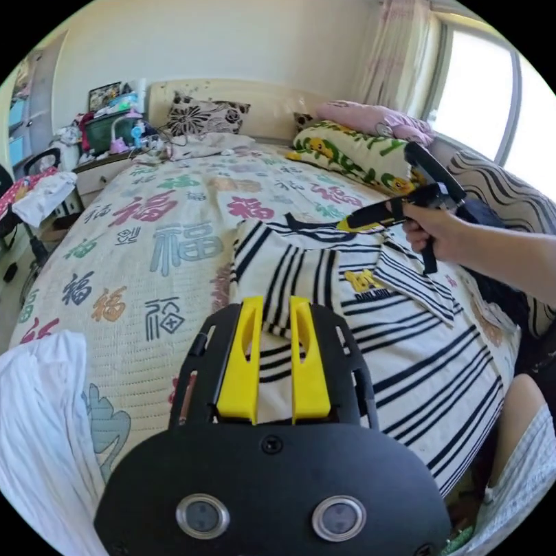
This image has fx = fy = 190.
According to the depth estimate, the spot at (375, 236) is 55 centimetres from the camera.
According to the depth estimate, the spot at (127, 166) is 89 centimetres from the camera.
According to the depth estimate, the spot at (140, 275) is 31 centimetres from the camera.
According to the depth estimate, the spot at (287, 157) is 124 centimetres from the camera.
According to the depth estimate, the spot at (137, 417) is 16 centimetres from the camera.
